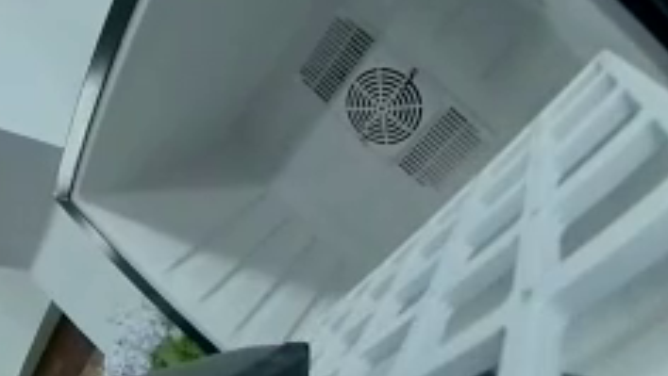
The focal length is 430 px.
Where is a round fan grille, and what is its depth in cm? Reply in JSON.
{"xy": [389, 108], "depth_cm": 42.7}
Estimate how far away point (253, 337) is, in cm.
34.4
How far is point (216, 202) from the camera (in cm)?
42.8
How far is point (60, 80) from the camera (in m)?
0.720
